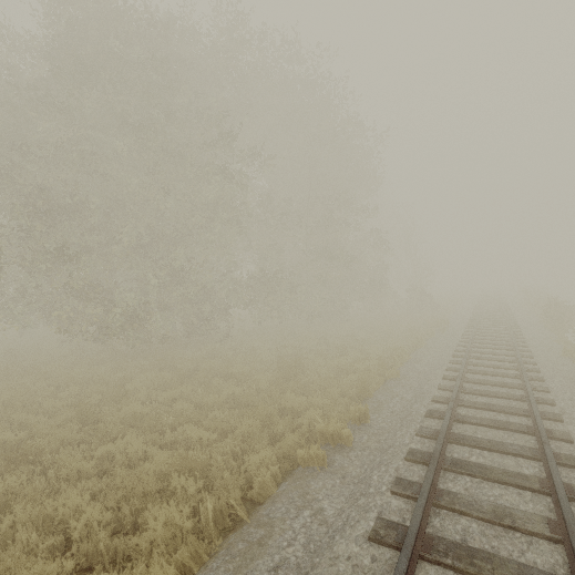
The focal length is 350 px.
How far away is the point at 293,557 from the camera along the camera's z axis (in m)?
4.14

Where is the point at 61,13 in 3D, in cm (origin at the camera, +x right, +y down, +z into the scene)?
(-939, -1140, 1447)

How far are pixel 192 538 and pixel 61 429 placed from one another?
16.8 feet

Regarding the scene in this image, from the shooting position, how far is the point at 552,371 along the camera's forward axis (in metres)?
11.0

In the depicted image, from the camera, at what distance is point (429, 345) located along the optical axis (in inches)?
618

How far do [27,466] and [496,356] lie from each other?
13.8 meters

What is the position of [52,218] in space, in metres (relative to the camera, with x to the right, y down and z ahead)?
(-8.21, -2.42, 12.35)

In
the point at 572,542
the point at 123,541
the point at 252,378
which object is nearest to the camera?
the point at 572,542

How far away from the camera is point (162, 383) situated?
36.7 ft

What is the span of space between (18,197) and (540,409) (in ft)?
55.4

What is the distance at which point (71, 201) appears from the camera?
1288 centimetres

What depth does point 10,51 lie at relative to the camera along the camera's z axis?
542 inches

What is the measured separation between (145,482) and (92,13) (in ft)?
62.8

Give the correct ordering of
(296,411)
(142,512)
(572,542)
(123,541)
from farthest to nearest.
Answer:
(296,411)
(142,512)
(123,541)
(572,542)

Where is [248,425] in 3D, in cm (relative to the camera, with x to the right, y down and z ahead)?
(-82, 295, 764)

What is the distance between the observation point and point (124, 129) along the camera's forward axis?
13.8 meters

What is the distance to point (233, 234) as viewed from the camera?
16.5 meters

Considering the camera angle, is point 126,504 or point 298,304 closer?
point 126,504

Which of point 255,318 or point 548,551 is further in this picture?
point 255,318

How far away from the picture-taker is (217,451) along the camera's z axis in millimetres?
7179

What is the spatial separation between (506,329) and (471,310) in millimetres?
9540

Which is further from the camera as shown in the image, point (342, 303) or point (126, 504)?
point (342, 303)
